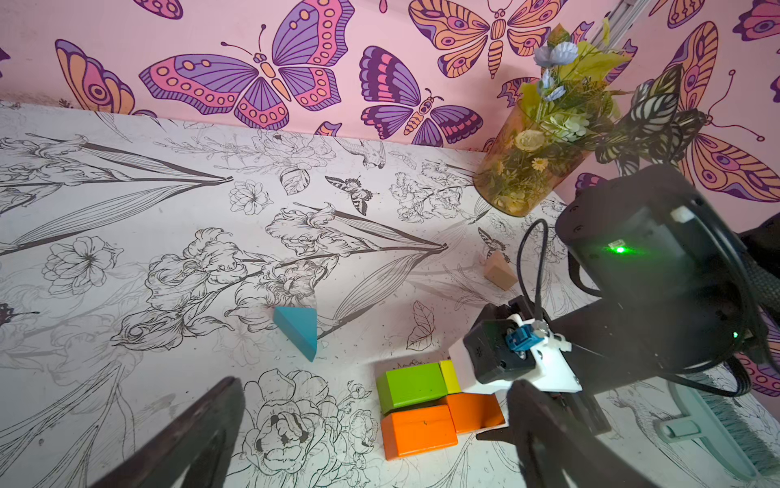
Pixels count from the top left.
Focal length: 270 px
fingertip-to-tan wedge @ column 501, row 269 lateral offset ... right by 18.9 cm
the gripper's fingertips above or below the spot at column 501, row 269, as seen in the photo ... below
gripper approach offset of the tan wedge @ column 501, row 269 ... 29.1 cm
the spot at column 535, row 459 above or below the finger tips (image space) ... below
